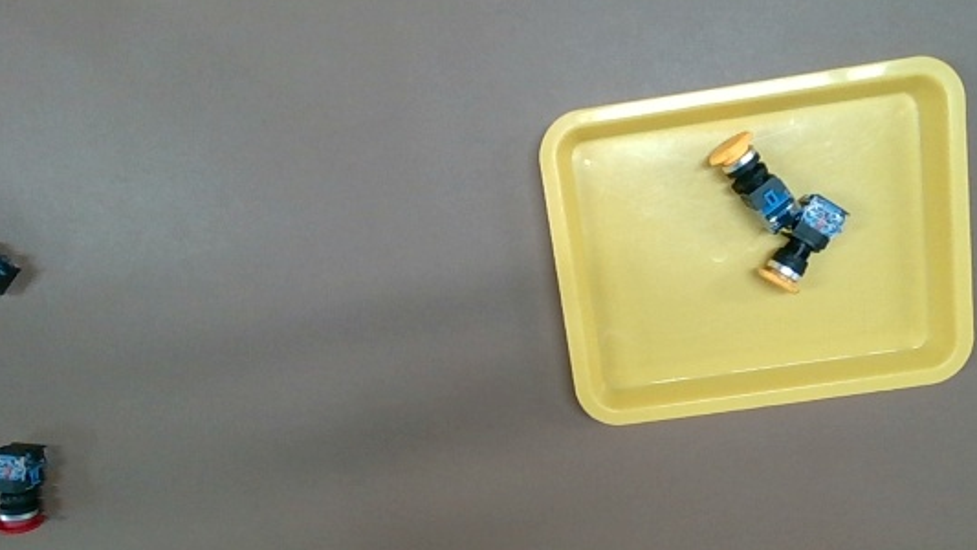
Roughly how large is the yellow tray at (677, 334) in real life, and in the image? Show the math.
True span ≈ 33.4 cm
Edge pixels: (558, 274), (966, 213)
Span in the image = √((966 − 558)² + (274 − 213)²) = 413 px
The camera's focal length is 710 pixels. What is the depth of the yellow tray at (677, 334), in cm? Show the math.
Depth = focal length × true span / span in the image = 710 × 33.4 / 413 = 57.4 cm
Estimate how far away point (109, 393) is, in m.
0.653
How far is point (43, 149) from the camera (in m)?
0.608
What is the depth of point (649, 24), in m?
0.565
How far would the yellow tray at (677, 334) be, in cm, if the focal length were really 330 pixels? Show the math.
Depth = focal length × true span / span in the image = 330 × 33.4 / 413 = 26.7 cm
